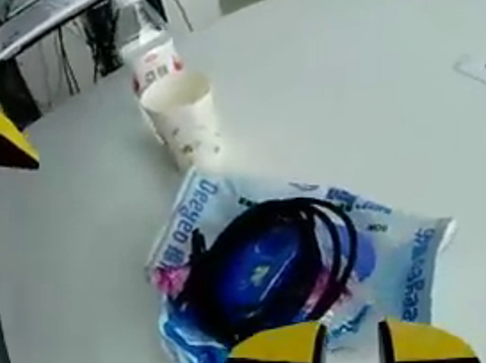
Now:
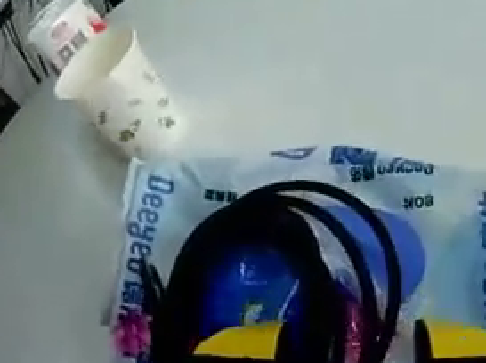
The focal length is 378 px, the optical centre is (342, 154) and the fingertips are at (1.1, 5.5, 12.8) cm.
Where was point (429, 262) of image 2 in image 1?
[377, 265]
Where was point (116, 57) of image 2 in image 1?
[190, 92]
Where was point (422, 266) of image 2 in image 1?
[372, 266]
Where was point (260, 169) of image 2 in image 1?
[278, 191]
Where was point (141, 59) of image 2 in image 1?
[210, 99]
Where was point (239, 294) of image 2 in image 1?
[252, 261]
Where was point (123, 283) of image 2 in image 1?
[166, 247]
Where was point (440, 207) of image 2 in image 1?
[390, 233]
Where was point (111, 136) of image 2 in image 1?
[174, 145]
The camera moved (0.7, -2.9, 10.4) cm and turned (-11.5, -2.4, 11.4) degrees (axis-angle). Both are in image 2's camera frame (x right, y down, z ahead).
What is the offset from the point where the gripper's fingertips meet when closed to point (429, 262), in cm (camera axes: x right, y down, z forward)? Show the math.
Same point in image 1: (377, 265)
Lens distortion: small
With the camera's turn undone = (377, 265) rotated by (11.5, 2.4, -11.4) degrees = (405, 177)
Parallax in y = 177 − 262 = -85 px
Pixels from centre = 177 − 154 = 23 px
Depth = (focal length × move down − pixels from centre × move ahead) ÷ parallax = (378 × (-2.9) − 23 × 10.4) ÷ (-85) = (-1096.2 − 239.2) ÷ (-85) = -1335.4 ÷ (-85) = 15.7 cm
Right of the camera ≈ 3.8 cm
Down from the camera ≈ 4.8 cm
Offset = (right, down, depth) − fingertips = (3.8, 4.8, 15.7) − (1.1, 5.5, 12.8) = (2.7, -0.7, 2.9) cm
If I closed now, would that point be between the fingertips? no
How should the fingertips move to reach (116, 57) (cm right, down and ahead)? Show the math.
Same point in image 1: (190, 92)
Lens distortion: too large to triangulate
Depth ≈ 21.2 cm
Right of the camera ≈ -15.0 cm
Down from the camera ≈ -6.4 cm
Offset = (right, down, depth) − fingertips = (-15.0, -6.4, 21.2) − (1.1, 5.5, 12.8) = (-16.1, -11.9, 8.4) cm
If I closed now, would that point be between the fingertips? no
